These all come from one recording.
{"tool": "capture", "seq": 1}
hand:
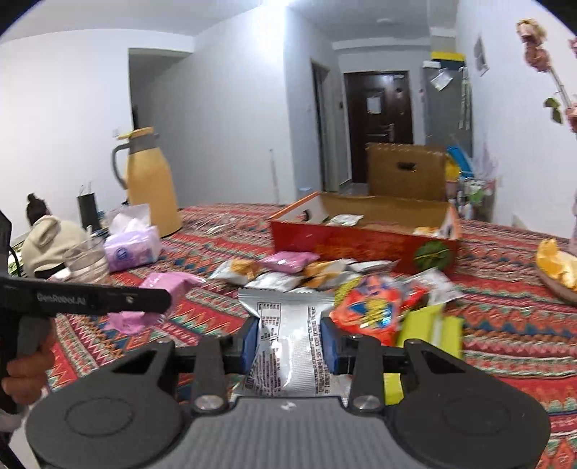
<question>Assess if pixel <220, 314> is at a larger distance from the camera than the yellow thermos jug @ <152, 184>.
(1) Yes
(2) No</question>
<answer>(2) No</answer>
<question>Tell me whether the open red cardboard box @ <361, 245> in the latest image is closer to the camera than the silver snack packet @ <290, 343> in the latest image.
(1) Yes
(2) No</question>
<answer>(2) No</answer>
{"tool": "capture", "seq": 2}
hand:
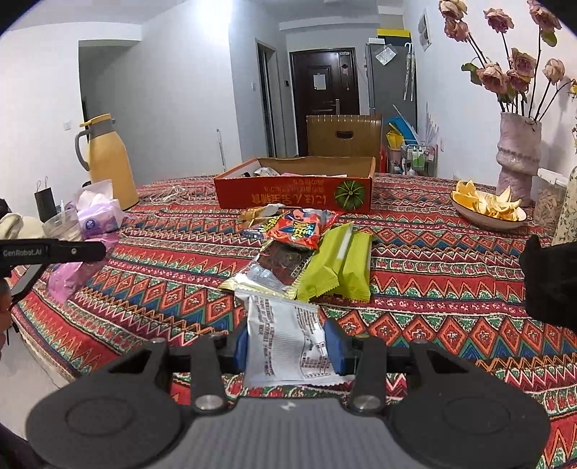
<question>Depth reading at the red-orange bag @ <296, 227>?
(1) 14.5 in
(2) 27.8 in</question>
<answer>(1) 14.5 in</answer>
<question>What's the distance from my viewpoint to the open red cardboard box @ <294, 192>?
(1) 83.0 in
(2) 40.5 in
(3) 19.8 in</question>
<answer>(3) 19.8 in</answer>
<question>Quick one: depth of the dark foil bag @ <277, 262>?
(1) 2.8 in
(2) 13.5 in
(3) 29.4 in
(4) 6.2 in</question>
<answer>(2) 13.5 in</answer>
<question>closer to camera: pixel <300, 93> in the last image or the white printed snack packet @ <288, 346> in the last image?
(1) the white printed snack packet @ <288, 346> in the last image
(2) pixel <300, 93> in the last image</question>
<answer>(1) the white printed snack packet @ <288, 346> in the last image</answer>
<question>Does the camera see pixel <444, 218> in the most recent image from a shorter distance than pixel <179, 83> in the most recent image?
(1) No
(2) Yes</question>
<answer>(2) Yes</answer>
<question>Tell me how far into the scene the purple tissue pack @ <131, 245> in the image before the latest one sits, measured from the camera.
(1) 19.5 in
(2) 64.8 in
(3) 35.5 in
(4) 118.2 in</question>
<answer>(1) 19.5 in</answer>
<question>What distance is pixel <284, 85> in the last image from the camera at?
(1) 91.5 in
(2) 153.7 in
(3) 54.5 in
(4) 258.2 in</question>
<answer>(2) 153.7 in</answer>
